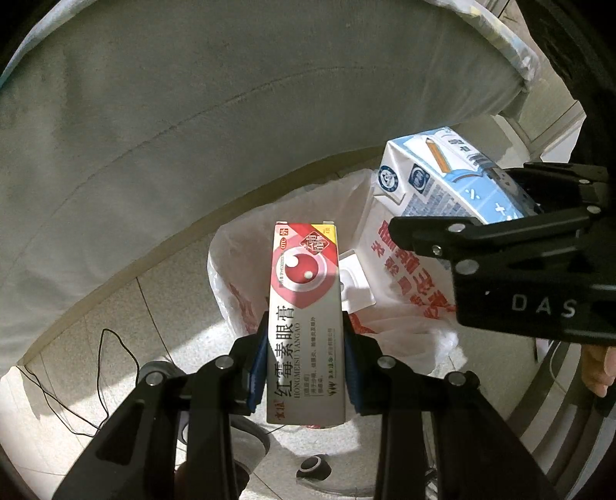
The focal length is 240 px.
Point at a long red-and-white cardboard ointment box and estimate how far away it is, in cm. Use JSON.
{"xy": [304, 327], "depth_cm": 9.9}
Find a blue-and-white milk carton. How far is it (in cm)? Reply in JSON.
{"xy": [442, 177], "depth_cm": 8.3}
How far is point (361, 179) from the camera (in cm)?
24.1
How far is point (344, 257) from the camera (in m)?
0.396
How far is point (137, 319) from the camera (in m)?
0.381
